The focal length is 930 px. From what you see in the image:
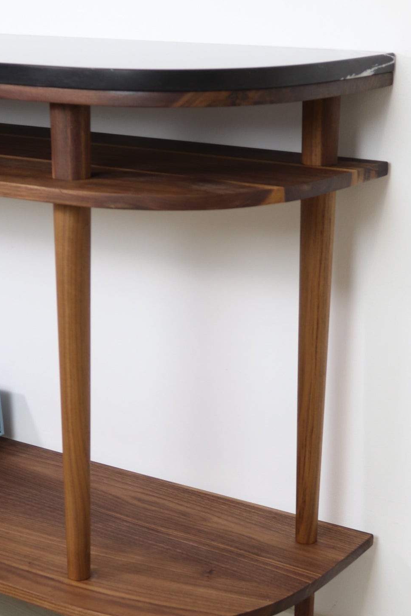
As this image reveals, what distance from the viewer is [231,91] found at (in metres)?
0.78

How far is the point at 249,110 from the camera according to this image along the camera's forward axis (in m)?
1.11

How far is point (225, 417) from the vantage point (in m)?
1.22

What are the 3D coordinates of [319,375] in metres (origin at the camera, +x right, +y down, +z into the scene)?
(0.13, 0.08, 1.05)

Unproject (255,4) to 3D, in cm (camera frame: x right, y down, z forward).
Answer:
(6, -35, 107)

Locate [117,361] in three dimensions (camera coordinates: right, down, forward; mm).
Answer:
(-121, 74, 1280)

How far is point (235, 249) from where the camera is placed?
116 centimetres

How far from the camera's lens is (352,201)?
108cm

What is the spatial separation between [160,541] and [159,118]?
0.52 m

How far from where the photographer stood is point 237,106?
894 mm

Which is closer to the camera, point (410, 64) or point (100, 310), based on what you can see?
point (410, 64)

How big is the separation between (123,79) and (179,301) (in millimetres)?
487

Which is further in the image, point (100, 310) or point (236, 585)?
point (100, 310)

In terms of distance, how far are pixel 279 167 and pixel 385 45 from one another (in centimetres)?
18

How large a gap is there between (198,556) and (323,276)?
1.14 feet

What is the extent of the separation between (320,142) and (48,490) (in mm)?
584

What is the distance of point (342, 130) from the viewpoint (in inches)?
41.8

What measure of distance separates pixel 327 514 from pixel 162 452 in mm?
247

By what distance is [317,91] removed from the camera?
0.85 meters

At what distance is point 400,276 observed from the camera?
3.49 ft

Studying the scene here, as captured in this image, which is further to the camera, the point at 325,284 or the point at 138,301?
the point at 138,301
